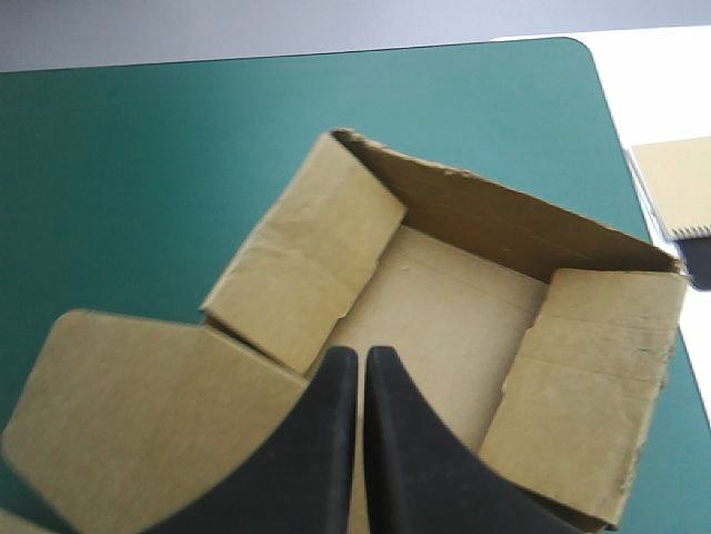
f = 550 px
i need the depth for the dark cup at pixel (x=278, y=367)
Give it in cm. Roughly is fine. no dark cup in view
Camera-to-surface at (x=462, y=80) range? Give it in cm. Roughly is fine. 61
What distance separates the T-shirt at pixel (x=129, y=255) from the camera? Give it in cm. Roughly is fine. not visible
Find the box. Give the pixel, then the depth in cm. (x=456, y=296), 50 cm
